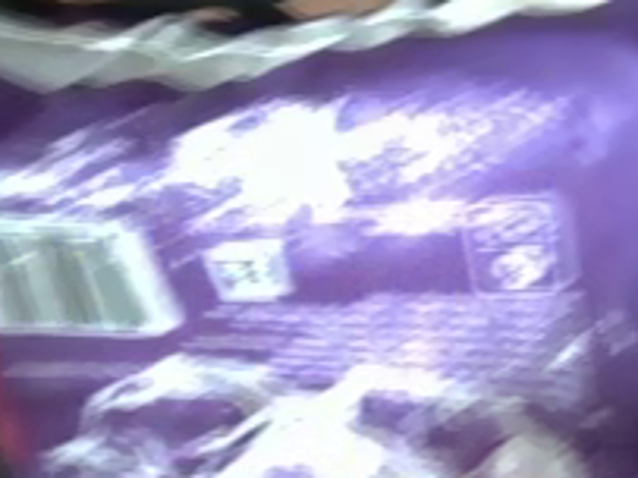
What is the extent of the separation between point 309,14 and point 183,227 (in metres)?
0.057

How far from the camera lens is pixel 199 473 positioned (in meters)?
0.141

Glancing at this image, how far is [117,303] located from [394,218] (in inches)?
1.64

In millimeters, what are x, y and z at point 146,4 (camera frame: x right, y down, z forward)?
(-27, -37, 169)

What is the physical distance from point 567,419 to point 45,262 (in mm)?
70

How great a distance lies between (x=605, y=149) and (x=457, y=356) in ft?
0.098

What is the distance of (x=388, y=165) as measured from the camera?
0.372 feet

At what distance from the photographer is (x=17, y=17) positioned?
0.157 m

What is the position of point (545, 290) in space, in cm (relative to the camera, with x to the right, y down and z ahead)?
(2.5, 0.6, 11.1)

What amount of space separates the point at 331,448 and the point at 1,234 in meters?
0.052

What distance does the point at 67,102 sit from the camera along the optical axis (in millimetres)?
138

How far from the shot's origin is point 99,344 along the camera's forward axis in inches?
5.47

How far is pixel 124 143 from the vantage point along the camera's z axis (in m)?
0.128

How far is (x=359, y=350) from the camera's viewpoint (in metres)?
0.123

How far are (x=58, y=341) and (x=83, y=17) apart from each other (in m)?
0.055

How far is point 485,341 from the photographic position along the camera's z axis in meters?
0.116

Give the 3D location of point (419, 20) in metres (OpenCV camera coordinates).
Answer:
(0.012, -0.025, 0.120)

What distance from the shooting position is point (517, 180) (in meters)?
0.108
